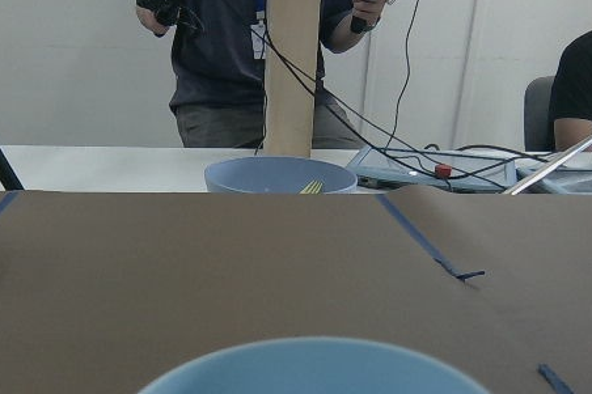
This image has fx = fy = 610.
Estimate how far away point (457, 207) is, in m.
0.653
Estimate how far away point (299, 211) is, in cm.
62.6
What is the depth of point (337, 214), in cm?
62.2
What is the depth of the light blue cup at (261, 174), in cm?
80.1
